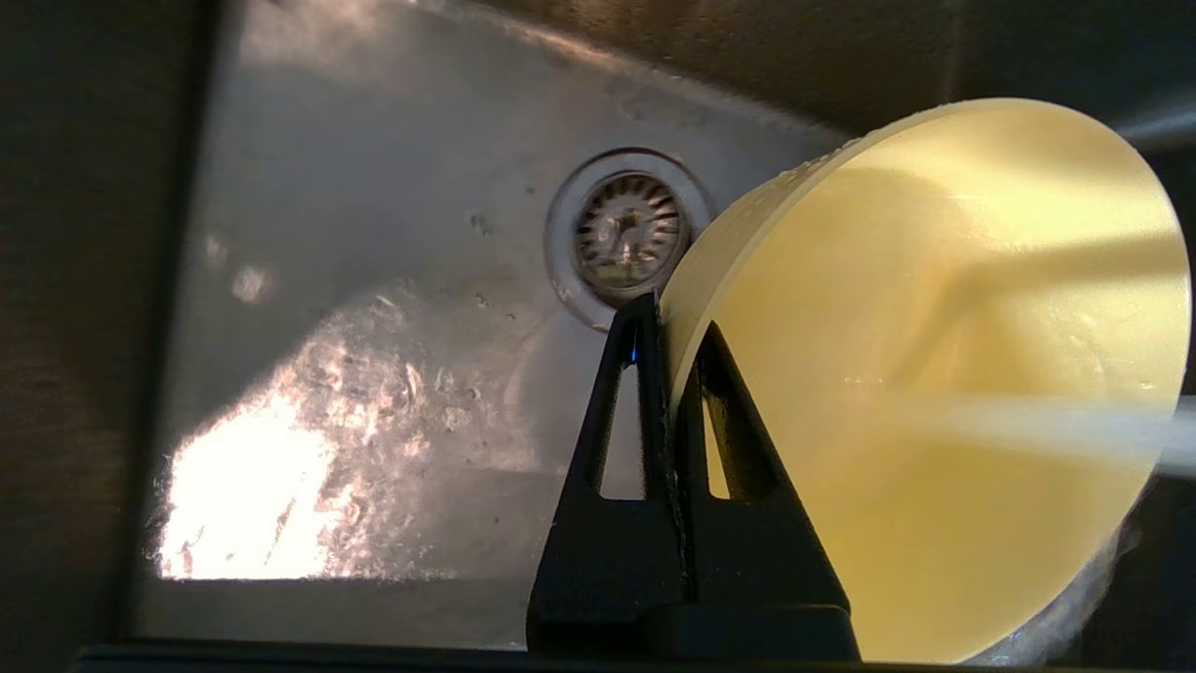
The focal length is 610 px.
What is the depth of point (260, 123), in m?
0.293
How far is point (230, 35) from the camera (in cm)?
28.4
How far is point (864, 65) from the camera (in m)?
0.322
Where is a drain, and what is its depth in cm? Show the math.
Position in the image: (629, 213)
Opposite edges: (564, 303), (668, 158)
Apparent size = sqrt((668 - 564)**2 + (303 - 158)**2) = 178 px
Real size ~ 11.0 cm
Distance from the camera = focal length * real size / apparent size = 610 * 11.0 / 178 = 37.7 cm
